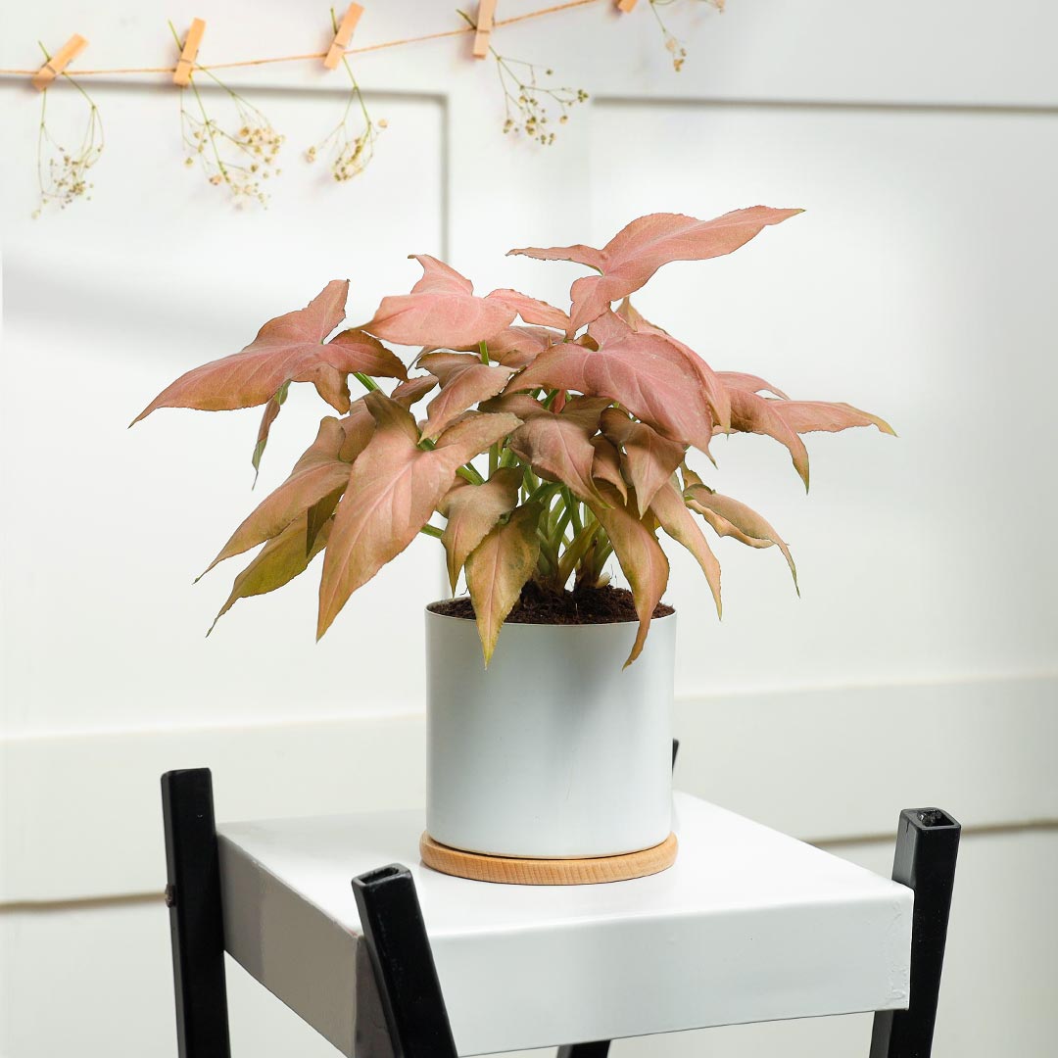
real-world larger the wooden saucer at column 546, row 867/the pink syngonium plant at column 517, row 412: pink syngonium plant
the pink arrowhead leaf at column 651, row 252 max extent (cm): 14
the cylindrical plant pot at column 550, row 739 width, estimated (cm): 11
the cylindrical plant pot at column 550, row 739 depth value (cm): 95
